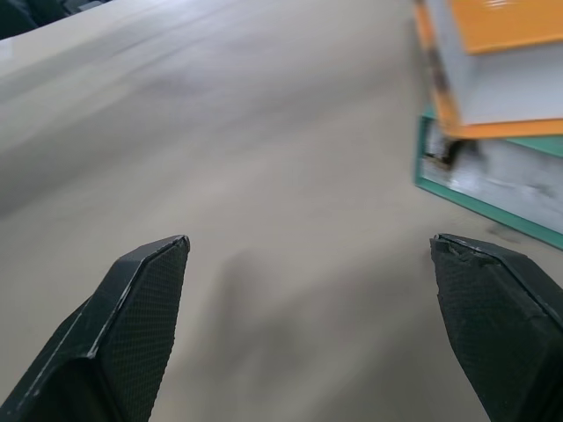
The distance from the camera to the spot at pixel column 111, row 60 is 31 cm.
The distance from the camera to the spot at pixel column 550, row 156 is 10 cm.
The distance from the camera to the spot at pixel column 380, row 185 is 14 cm.
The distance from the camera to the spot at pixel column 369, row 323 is 10 cm.
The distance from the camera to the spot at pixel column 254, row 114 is 19 cm.
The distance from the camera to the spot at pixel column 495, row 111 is 10 cm.
